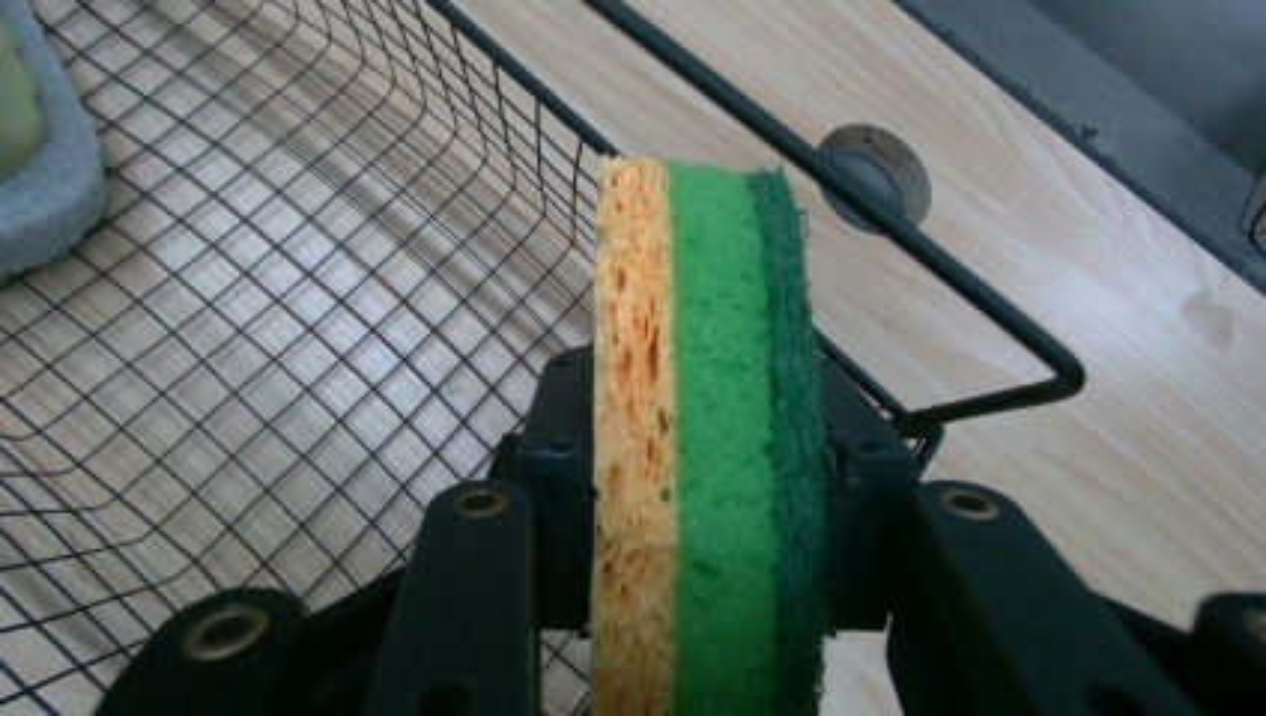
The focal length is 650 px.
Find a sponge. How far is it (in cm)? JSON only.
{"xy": [709, 622], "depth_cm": 6.9}
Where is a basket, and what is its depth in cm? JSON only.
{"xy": [279, 347], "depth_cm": 18.7}
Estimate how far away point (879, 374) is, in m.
0.228
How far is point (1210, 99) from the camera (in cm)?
120.8
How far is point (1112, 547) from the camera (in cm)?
22.6
